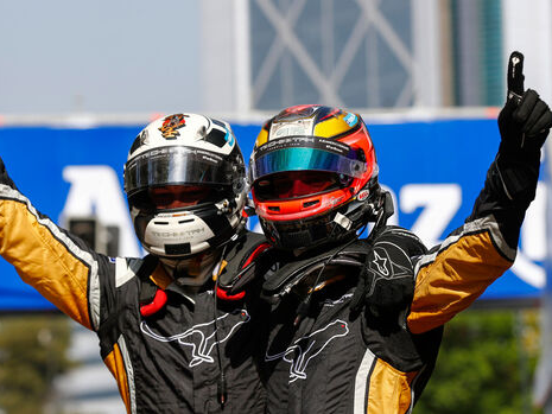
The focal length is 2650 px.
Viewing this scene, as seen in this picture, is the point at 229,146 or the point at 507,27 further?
the point at 507,27

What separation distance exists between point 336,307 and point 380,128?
53.9 feet

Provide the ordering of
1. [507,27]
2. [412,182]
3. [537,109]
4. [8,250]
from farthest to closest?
[507,27], [412,182], [8,250], [537,109]

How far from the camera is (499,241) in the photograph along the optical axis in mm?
8380

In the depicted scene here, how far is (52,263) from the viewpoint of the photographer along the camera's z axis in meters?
9.87

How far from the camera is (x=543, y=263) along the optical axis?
84.0 ft

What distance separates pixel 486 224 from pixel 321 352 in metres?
1.06

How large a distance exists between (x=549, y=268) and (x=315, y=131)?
15.4 metres

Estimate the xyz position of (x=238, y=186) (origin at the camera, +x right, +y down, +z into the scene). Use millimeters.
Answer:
(-150, -80, 10491)

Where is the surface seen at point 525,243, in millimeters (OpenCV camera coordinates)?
(2413, 356, 25705)

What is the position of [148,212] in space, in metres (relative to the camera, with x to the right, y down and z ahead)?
(-0.49, 0.02, 10.24)

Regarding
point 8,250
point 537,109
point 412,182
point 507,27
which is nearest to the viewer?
point 537,109

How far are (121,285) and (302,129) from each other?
3.36 ft

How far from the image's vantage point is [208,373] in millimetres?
9733

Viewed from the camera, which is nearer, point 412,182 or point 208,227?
point 208,227

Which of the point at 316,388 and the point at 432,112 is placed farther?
the point at 432,112

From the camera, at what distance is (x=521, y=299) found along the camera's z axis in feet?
84.6

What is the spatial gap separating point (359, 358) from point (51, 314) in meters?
16.5

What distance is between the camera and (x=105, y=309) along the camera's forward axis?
1006 centimetres

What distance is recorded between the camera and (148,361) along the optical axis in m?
9.86

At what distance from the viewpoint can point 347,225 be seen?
31.4 ft

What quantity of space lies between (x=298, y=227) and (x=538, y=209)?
16453 millimetres

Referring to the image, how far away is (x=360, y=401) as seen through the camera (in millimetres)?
8979
